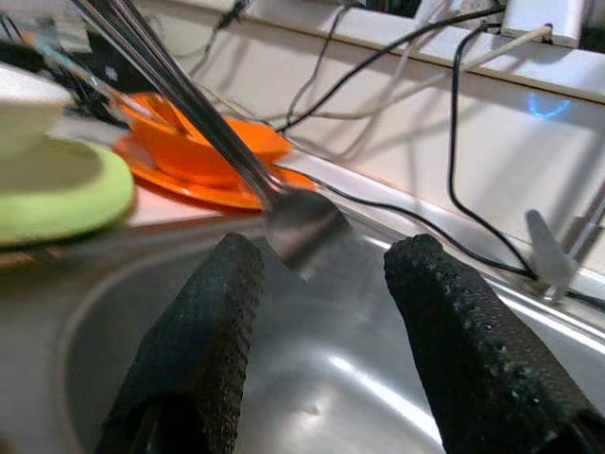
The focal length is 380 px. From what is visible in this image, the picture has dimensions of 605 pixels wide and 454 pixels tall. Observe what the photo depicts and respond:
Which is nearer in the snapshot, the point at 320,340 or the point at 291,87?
the point at 320,340

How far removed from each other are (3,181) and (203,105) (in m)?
0.208

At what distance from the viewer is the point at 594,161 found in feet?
1.301

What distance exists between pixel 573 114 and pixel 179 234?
417mm

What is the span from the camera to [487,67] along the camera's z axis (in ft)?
1.357

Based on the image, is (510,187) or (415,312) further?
(510,187)

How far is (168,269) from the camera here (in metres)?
0.270

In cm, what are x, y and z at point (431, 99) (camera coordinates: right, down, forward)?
(16.4, -15.6, 47.7)

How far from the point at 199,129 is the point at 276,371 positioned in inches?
14.50

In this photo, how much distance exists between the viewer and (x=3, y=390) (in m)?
0.128

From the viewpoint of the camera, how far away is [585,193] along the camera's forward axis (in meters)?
0.405

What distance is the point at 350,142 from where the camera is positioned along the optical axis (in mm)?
550

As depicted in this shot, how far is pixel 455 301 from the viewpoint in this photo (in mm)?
72

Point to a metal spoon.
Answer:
[293,224]

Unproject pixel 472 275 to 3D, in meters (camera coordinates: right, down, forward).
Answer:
(0.036, 0.011, 0.079)

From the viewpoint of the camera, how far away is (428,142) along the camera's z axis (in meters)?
0.489

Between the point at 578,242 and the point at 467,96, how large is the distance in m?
0.205

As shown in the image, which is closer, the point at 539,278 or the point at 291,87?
the point at 539,278
